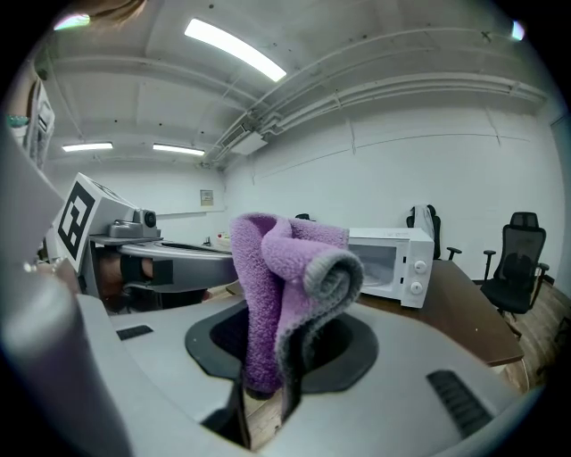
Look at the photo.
measured distance the spot at (x=192, y=200) to the microwave seen at (x=393, y=258):
5.0 m.
measured distance the spot at (x=236, y=112) to the spot at (x=342, y=206):
3.0 m.
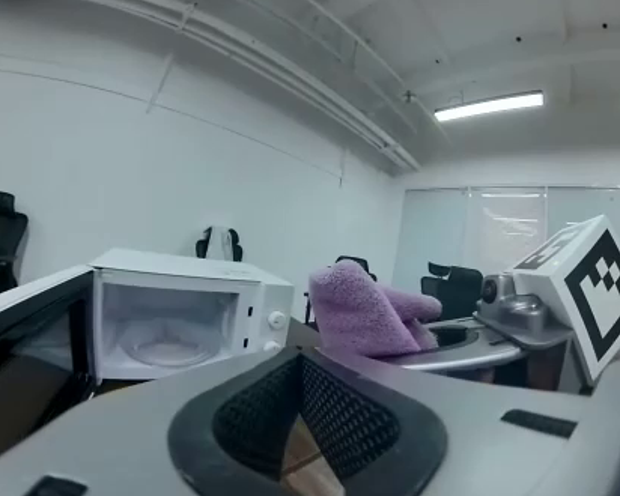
measured distance the spot at (x=501, y=211) to the pale plate seen at (x=157, y=344):
3.9 m.
measured distance the spot at (x=373, y=102) to the spot at (x=227, y=39):
2.3 m.
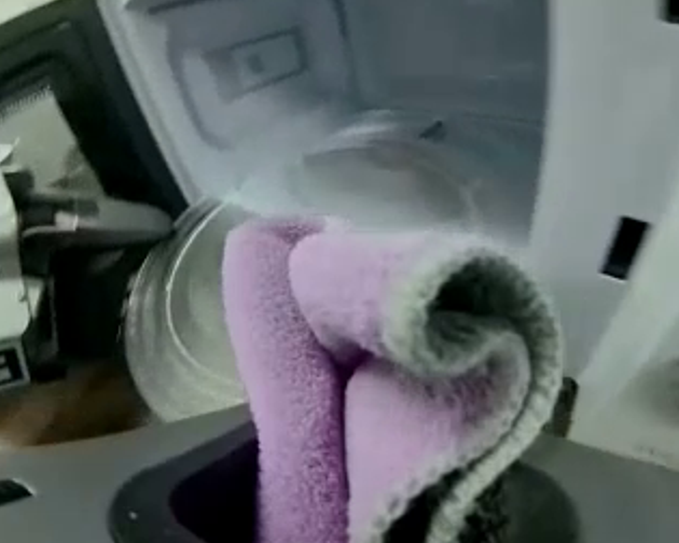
measured distance the spot at (x=151, y=365) to the spot at (x=658, y=235):
0.3 m.
